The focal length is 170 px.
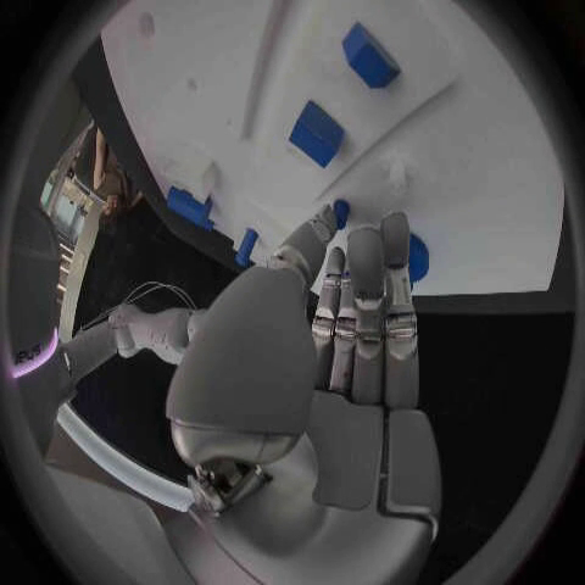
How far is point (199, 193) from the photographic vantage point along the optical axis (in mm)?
160

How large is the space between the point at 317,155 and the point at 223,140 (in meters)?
0.088

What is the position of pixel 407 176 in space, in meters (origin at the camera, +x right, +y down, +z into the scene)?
(0.066, -0.054, 0.073)

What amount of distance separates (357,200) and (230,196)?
14.1 cm

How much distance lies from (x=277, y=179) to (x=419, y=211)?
108mm

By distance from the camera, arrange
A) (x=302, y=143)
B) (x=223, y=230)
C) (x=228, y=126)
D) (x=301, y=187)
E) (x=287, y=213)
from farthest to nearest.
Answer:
(x=223, y=230) > (x=287, y=213) > (x=301, y=187) > (x=228, y=126) > (x=302, y=143)

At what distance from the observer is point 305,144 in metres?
0.064

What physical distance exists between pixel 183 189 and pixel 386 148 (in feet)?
0.755

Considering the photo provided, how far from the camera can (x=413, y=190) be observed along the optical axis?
7.8 centimetres

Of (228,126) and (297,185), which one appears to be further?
(297,185)

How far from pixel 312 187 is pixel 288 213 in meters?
0.047

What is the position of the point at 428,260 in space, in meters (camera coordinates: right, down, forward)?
(0.109, -0.021, 0.107)

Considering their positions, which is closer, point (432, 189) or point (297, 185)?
point (432, 189)

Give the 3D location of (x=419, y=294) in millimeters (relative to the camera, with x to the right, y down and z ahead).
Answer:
(150, 1, 163)

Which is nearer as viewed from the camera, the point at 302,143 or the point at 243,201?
the point at 302,143

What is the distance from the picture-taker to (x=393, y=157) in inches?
2.74

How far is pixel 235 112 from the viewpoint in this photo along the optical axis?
75 mm

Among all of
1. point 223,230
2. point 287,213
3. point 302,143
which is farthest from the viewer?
point 223,230

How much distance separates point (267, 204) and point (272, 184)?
1.09 inches

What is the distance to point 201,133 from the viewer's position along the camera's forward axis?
97 millimetres

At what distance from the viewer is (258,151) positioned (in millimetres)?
104

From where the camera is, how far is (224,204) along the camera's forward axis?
194mm

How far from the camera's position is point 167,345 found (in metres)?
0.311
